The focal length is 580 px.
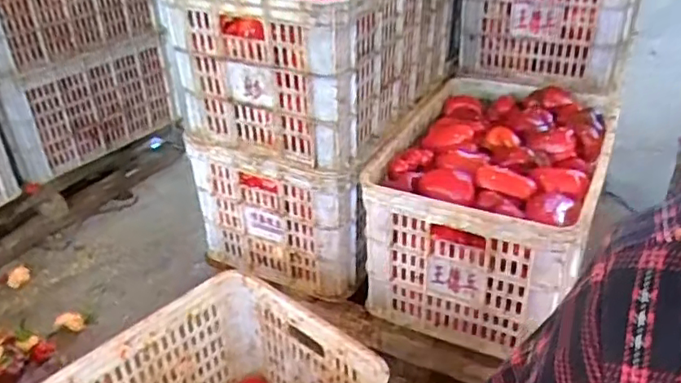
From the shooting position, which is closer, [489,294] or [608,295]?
[608,295]

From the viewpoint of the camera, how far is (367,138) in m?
0.976

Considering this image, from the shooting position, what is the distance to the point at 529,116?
1166mm

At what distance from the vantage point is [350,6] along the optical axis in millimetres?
780

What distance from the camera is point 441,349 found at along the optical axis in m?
1.062

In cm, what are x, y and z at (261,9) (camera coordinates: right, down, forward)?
(-11.2, -25.6, 81.5)

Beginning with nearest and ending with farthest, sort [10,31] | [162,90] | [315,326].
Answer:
[315,326], [10,31], [162,90]

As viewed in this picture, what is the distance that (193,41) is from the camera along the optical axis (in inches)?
36.55

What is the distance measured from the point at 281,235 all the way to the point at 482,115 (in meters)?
0.480

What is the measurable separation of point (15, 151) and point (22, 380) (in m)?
0.542

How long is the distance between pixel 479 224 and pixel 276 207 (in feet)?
1.208

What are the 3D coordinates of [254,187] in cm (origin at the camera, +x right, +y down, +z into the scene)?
(-15.5, -0.7, 104.5)

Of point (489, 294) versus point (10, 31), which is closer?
point (489, 294)

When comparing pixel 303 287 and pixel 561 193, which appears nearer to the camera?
pixel 561 193

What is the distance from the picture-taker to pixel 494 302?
0.930 meters

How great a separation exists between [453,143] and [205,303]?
1.674 feet

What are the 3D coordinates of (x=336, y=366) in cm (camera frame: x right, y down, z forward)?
(-0.6, 27.0, 89.6)

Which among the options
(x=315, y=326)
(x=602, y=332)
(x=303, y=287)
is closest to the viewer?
(x=602, y=332)

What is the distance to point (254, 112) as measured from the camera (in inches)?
37.47

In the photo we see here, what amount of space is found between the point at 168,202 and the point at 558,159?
106.9cm

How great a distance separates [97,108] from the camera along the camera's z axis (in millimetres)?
1484

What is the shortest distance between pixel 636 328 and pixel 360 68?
772 mm

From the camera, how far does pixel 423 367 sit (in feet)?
3.721
